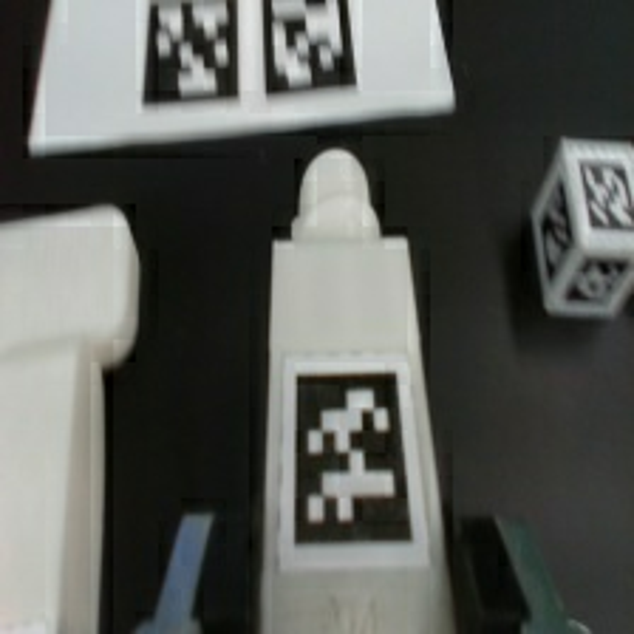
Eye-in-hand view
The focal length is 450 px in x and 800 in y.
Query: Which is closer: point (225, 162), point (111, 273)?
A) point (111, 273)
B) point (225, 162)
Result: A) point (111, 273)
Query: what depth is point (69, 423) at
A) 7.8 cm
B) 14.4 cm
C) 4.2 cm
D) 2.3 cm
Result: B) 14.4 cm
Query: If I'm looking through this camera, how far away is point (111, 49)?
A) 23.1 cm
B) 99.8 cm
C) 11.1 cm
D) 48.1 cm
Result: A) 23.1 cm
